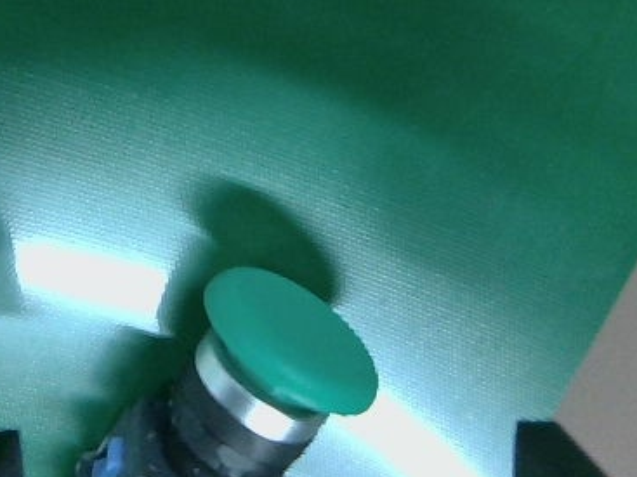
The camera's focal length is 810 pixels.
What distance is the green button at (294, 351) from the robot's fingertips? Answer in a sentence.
The fingertips are 1 inch from the green button at (294, 351).
